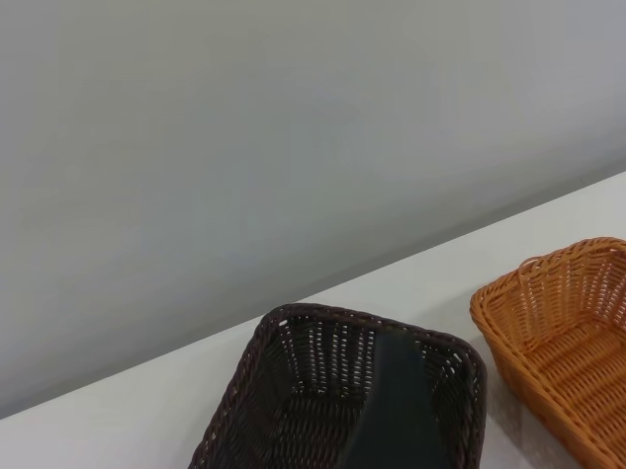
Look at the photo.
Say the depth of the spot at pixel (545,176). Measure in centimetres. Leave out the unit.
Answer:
91.6
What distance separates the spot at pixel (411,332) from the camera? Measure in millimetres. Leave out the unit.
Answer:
534
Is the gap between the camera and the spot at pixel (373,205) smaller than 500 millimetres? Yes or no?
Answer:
no
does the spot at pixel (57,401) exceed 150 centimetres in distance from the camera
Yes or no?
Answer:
no
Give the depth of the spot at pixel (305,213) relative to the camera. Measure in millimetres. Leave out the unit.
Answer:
734
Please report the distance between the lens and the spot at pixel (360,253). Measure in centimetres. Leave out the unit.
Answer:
82.6
